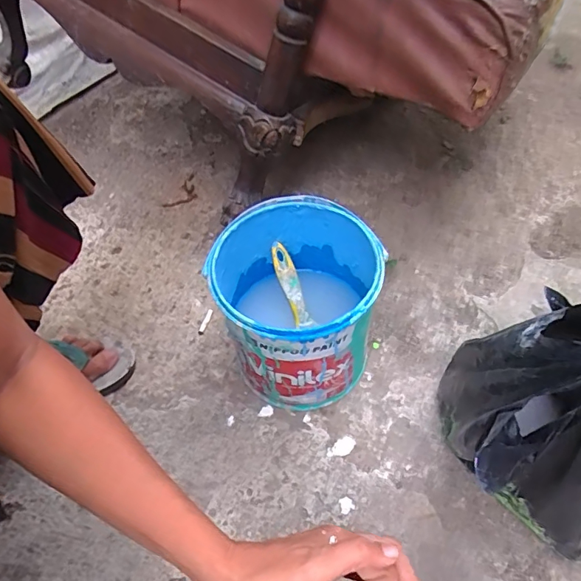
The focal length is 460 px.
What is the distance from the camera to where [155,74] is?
26.03 inches

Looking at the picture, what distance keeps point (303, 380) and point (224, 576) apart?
0.796ft

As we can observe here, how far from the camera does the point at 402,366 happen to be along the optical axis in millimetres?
614

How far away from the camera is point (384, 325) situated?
0.657 metres

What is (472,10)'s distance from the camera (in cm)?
50.2

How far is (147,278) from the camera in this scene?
73.8cm

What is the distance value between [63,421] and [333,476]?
31.0 cm

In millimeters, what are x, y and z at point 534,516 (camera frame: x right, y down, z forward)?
(237, 219, 435)

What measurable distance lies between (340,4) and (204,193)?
400 millimetres

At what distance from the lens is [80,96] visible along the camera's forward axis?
1.052 metres

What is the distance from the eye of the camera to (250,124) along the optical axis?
2.080ft

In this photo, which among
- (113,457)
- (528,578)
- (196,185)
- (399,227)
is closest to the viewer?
(113,457)

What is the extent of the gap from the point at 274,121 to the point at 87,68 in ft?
2.261

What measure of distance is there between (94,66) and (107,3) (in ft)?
1.516

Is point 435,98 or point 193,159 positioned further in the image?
point 193,159

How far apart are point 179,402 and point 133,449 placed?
26.5 centimetres

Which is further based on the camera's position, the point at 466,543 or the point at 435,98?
the point at 435,98

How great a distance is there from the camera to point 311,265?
24.36 inches

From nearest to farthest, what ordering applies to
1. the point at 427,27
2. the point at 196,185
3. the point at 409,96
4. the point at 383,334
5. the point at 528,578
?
1. the point at 528,578
2. the point at 427,27
3. the point at 409,96
4. the point at 383,334
5. the point at 196,185

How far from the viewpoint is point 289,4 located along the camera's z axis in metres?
0.555

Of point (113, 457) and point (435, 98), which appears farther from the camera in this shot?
point (435, 98)

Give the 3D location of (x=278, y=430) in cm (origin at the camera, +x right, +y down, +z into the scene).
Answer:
(-1.4, 17.3, 56.0)

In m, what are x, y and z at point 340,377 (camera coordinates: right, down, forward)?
(0.059, 0.103, 0.535)
